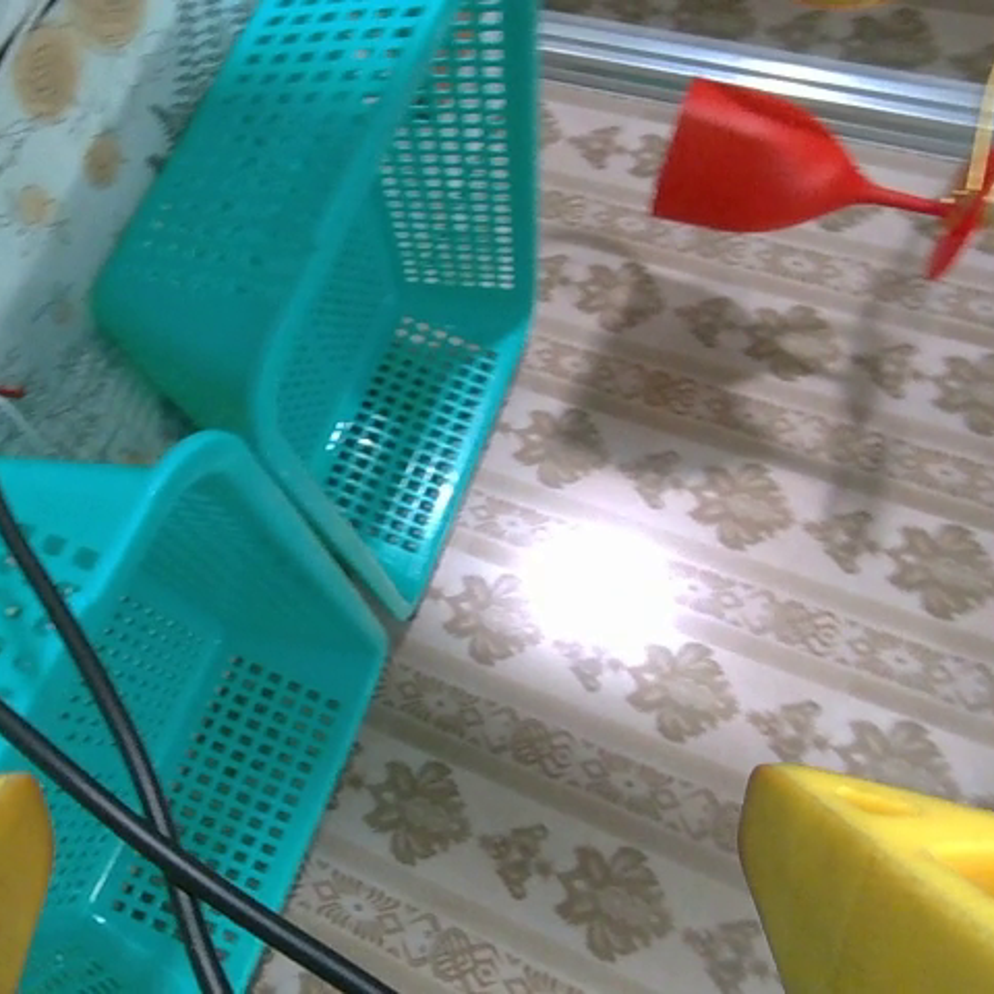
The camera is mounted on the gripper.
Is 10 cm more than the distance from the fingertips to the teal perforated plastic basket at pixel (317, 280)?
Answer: No
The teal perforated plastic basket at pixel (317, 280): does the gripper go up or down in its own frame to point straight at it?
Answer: Up
